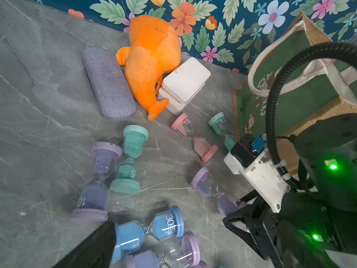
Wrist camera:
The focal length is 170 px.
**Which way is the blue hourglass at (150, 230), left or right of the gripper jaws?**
left

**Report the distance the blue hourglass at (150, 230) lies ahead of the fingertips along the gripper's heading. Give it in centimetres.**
9.7

